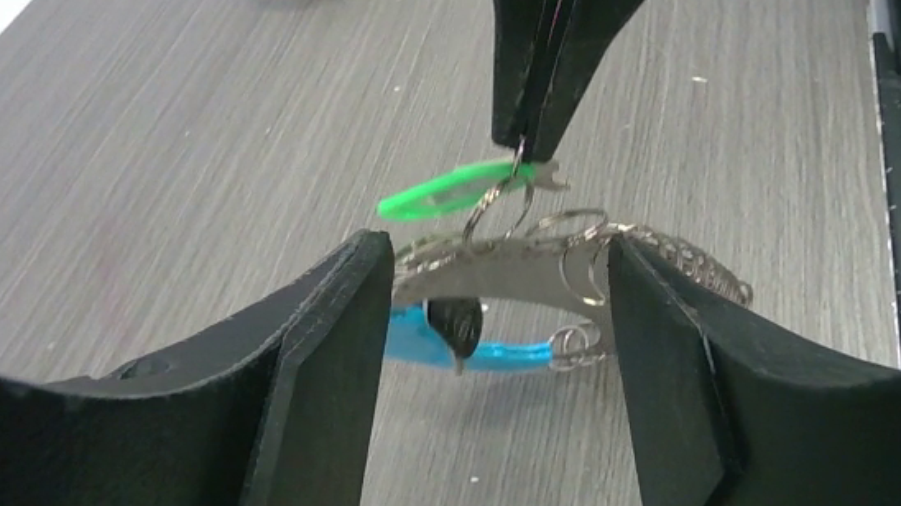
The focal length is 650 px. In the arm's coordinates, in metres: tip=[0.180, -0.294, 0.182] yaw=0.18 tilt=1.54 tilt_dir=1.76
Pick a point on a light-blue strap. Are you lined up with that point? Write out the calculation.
Light-blue strap: at (411, 329)
Going straight down, the gripper lands at: (590, 442)
Gap right in the image ~ -0.038 m
Gap up in the image ~ 0.004 m
Image right, in the arm's axes = (cos(yaw), sin(yaw)) = (cos(0.18), sin(0.18)) = (0.984, 0.179)
Image up, in the arm's axes = (-sin(yaw), cos(yaw)) = (-0.179, 0.984)
Move = gap right * image right + gap up * image up = -0.038 * (0.984, 0.179) + 0.004 * (-0.179, 0.984) = (-0.038, -0.003) m
Goal = tip + move = (0.180, -0.294) + (-0.038, -0.003) = (0.142, -0.297) m
Length of the move = sqrt((-0.038)**2 + (-0.003)**2) = 0.038 m
Lined up (within 0.02 m)? 0.038 >= 0.02, so no
